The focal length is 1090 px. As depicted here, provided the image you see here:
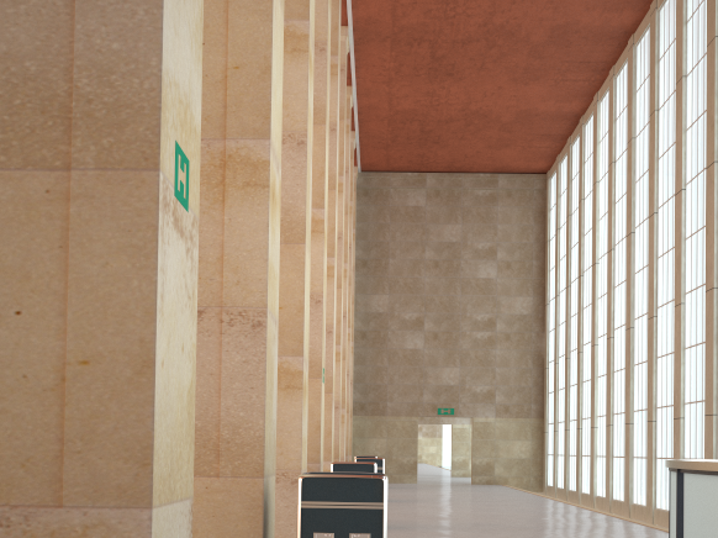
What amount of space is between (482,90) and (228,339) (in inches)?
1447

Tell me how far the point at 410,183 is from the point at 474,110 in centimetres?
1141

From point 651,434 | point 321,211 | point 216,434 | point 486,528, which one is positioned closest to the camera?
point 216,434

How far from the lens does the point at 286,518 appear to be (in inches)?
762

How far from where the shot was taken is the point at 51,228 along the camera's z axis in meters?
6.80

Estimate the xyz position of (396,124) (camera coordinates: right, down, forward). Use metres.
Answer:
(1.79, -6.80, 53.29)

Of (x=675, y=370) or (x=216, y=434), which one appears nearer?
(x=216, y=434)

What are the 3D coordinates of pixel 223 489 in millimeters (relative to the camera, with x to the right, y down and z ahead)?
(-1635, 2650, 12976)

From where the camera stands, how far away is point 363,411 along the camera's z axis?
6008 cm

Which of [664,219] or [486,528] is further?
[664,219]

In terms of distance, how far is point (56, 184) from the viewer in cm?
685

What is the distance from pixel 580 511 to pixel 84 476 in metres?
29.1

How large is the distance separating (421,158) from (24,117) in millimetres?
52862

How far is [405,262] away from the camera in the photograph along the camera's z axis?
61414mm

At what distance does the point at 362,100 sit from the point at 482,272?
599 inches

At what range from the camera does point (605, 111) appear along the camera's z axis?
47.1 meters

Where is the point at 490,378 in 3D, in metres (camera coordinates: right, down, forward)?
(7.28, 6.04, 60.26)

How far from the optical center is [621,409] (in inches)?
1635

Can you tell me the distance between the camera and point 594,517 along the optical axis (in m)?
30.4

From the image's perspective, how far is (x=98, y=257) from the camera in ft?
22.1

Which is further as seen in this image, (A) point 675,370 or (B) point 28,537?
(A) point 675,370

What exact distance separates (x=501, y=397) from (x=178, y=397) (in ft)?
177

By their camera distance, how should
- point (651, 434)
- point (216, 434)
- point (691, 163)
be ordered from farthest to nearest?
point (651, 434), point (691, 163), point (216, 434)
